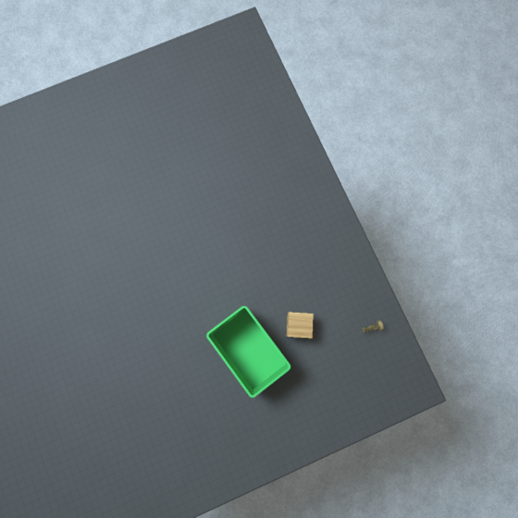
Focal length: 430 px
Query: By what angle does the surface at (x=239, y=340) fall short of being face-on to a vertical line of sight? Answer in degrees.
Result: 0
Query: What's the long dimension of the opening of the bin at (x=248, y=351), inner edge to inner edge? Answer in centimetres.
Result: 10.1
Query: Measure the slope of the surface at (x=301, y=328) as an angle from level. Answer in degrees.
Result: 0
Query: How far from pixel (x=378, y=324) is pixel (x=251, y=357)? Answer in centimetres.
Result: 19.7
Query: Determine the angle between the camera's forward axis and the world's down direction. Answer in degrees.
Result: 9
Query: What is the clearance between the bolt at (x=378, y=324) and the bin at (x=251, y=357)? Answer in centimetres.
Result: 12.2
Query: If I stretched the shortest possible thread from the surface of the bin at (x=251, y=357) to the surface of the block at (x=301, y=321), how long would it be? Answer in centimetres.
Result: 2.2
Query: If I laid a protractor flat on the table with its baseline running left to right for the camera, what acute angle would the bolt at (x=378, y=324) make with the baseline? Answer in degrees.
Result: 16
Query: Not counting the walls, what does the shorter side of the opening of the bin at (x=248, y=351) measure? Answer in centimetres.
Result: 6.3
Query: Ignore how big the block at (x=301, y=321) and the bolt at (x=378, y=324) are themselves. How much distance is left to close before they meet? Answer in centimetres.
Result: 7.8
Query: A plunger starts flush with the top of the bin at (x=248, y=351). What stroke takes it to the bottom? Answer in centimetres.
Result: 6.2
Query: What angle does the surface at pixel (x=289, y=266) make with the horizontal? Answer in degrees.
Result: 0
